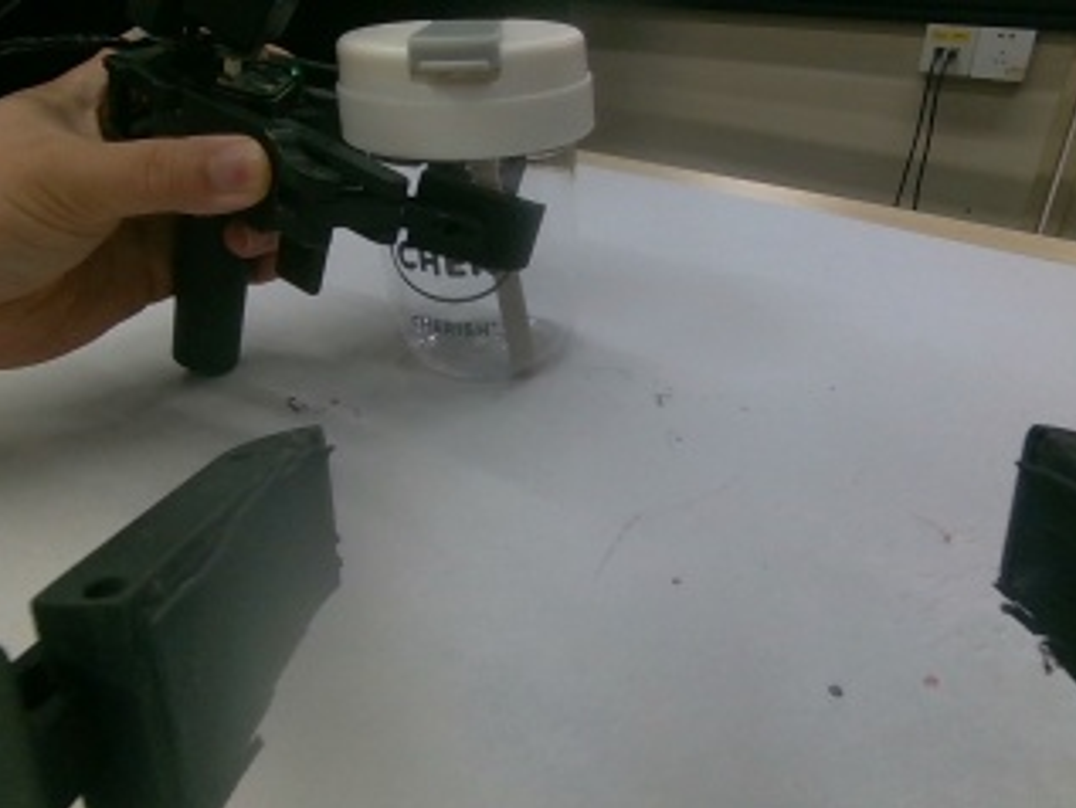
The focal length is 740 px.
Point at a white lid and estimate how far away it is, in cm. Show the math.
Pixel: (463, 93)
Edge pixels: (337, 89), (592, 89)
Apparent span = 592 - 337 = 255 px
Real span ≈ 7.7 cm
Distance from the camera = focal length * real span / apparent span = 740 * 7.7 / 255 = 22.3 cm
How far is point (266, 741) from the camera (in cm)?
15.5
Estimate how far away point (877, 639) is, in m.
0.177
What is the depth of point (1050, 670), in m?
0.169
